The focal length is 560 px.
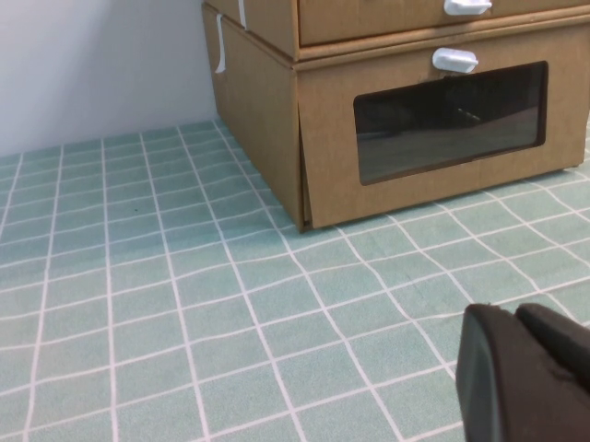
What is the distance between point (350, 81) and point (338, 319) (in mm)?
172

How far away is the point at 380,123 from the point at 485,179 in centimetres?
12.2

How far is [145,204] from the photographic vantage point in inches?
20.74

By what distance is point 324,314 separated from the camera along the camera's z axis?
37.2cm

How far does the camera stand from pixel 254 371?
1.091ft

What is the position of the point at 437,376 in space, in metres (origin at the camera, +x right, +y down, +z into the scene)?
(0.084, 0.085, 0.320)

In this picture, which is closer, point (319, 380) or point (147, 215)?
point (319, 380)

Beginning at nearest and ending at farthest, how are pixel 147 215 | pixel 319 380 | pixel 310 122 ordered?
pixel 319 380 < pixel 310 122 < pixel 147 215

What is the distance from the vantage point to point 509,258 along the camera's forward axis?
16.23 inches

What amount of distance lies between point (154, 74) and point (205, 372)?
0.45m

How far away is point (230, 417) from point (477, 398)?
22.5 cm

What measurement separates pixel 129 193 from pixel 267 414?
0.32 m

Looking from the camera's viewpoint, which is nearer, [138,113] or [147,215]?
[147,215]

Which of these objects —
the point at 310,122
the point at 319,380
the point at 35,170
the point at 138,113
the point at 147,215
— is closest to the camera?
the point at 319,380

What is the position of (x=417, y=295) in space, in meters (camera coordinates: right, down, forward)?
(0.088, 0.046, 0.383)

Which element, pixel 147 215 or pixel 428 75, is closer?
pixel 428 75

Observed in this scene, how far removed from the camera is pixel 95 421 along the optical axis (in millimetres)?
309

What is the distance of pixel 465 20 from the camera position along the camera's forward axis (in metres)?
0.41

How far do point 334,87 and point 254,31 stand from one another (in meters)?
0.11

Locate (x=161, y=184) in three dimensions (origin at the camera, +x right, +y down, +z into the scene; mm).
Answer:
(-128, -44, 562)

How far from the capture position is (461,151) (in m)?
0.47

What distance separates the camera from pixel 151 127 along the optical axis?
698 millimetres

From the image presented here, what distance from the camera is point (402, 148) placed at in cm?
45.4
